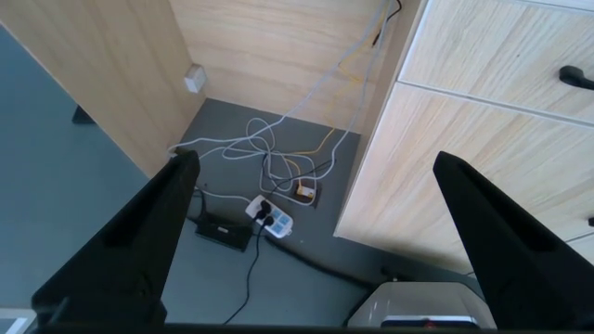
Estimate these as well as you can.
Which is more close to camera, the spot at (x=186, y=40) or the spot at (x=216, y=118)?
the spot at (x=186, y=40)
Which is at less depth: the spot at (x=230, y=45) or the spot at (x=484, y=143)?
the spot at (x=484, y=143)
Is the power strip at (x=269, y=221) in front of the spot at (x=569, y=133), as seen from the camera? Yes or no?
no
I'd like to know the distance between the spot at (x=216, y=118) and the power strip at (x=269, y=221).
about 0.480 m
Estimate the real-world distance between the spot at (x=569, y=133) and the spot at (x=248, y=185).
about 0.871 m
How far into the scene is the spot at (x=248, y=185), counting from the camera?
about 1.088 m
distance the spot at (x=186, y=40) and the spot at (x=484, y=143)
about 0.966 m
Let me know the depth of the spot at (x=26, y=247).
about 0.978 m
